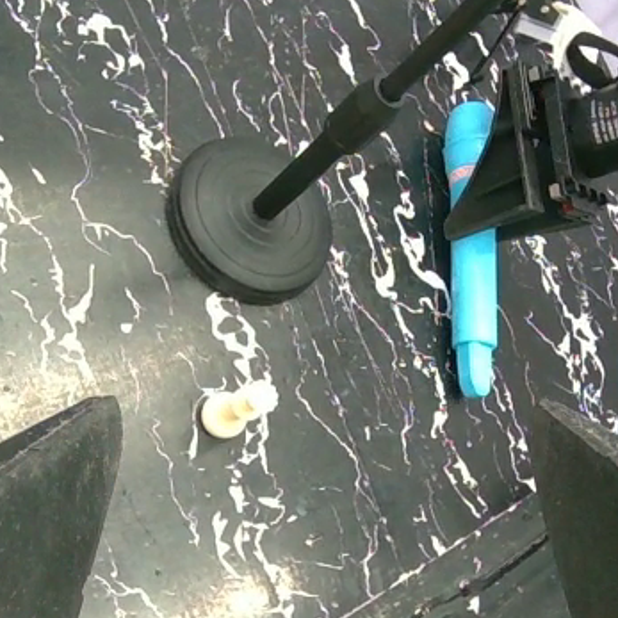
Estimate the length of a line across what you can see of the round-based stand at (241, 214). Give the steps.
True size ≈ 10.5 cm
Edges: (189, 159), (309, 286)
Size in pixels = √((309 - 189)² + (286 - 159)²) = 175 px
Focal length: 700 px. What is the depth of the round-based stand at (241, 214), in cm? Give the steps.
Distance = focal length × true size / size in pixels = 700 × 10.5 / 175 = 42.0 cm
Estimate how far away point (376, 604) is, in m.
0.416
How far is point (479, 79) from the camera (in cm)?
62.8
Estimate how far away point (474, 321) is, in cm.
48.8
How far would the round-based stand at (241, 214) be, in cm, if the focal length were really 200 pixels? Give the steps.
Distance = focal length × true size / size in pixels = 200 × 10.5 / 175 = 12.0 cm
